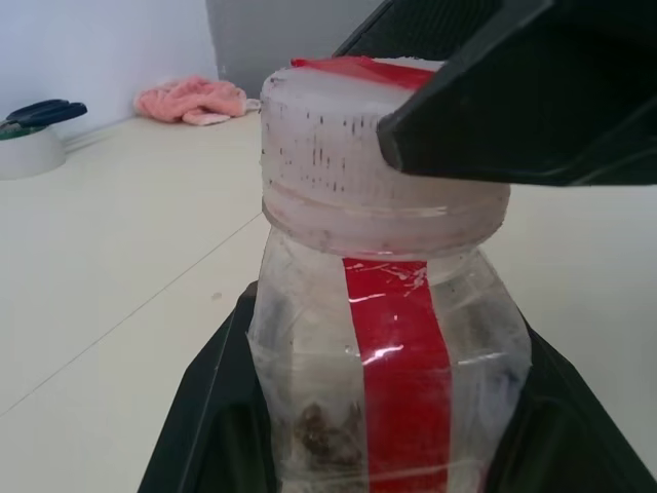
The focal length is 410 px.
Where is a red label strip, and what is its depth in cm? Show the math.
Pixel: (404, 358)
Endpoints: (365, 378), (448, 368)
Apparent span = √((448 - 365)² + (378 - 368)²) = 84 px
Actual span ≈ 1.1 cm
Distance from the camera = focal length × actual span / apparent span = 410 × 1.1 / 84 = 5.4 cm
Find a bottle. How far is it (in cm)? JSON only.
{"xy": [427, 400], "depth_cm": 5.6}
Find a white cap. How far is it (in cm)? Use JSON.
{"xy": [334, 195], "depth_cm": 5.7}
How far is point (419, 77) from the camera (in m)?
0.06
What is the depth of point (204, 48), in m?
0.80
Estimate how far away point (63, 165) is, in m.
0.52
